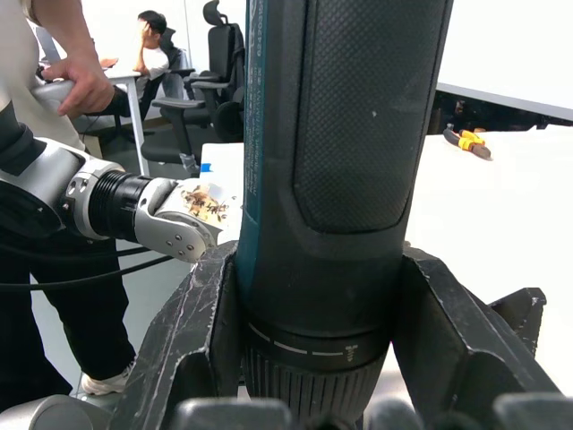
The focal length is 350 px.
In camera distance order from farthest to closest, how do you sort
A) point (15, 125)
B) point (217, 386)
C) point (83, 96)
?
1. point (83, 96)
2. point (15, 125)
3. point (217, 386)

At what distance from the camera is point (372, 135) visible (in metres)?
0.060

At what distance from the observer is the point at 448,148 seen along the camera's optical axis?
675mm

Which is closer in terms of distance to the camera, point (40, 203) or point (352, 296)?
point (352, 296)

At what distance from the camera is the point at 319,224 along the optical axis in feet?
0.211

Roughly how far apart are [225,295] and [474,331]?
4.5 cm

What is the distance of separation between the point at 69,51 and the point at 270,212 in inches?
26.84

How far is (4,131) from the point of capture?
231 millimetres

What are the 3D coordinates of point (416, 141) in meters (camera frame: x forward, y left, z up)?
(0.064, -0.024, 0.013)

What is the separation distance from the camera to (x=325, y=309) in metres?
0.071

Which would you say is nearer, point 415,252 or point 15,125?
point 415,252

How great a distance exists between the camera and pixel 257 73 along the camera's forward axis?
0.205ft

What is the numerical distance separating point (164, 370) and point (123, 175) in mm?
244

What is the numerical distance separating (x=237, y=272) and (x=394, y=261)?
35 mm

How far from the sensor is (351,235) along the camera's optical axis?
0.065 meters

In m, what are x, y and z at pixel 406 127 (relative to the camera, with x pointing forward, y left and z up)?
(0.062, -0.021, 0.015)

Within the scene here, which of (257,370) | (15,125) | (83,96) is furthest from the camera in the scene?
(83,96)

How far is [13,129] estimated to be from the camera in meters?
0.237

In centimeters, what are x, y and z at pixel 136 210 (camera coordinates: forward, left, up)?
(24.7, 10.7, 0.2)

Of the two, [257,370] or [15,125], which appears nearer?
[257,370]

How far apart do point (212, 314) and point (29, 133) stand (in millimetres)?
268

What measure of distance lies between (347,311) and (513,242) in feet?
1.236

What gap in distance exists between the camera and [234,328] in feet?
0.246
